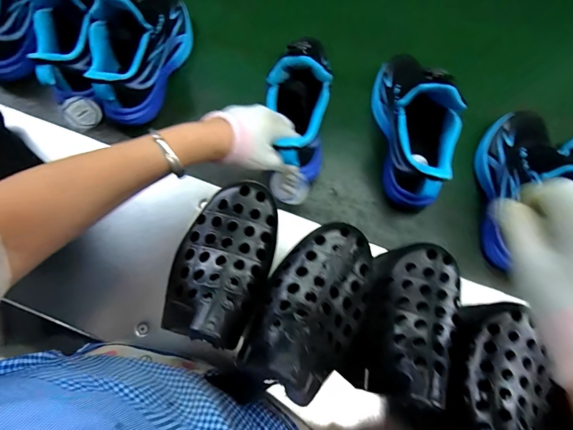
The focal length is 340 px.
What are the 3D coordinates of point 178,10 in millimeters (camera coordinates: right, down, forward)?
(-170, -321, 531)

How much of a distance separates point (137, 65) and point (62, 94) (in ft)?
0.429

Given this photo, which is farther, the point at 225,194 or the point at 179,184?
the point at 179,184

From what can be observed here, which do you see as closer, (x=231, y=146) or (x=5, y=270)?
(x=5, y=270)

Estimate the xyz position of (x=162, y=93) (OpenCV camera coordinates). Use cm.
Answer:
(-19.2, -18.8, 52.5)

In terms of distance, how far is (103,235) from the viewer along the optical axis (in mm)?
457

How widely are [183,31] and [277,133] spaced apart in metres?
0.286

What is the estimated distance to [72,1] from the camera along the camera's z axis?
452mm

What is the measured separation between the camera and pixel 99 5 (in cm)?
42.2

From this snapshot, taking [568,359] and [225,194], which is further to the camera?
[225,194]

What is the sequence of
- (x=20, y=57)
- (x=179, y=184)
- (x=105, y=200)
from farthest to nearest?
1. (x=20, y=57)
2. (x=179, y=184)
3. (x=105, y=200)

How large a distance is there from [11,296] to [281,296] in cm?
38.6

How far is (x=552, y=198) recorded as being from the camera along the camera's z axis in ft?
0.680

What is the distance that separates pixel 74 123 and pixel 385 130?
1.521 ft

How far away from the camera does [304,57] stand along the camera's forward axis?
386 mm

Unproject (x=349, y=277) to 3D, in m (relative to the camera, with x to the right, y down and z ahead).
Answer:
(0.052, 0.051, 0.279)

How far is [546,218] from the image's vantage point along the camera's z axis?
20.7cm

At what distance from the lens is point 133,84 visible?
0.462 metres

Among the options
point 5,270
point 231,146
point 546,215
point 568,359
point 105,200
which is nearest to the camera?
point 568,359

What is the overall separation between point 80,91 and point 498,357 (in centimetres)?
59.9

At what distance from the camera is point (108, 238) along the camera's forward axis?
0.462 metres

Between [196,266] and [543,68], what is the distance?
1.066 m

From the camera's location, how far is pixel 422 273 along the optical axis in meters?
0.331
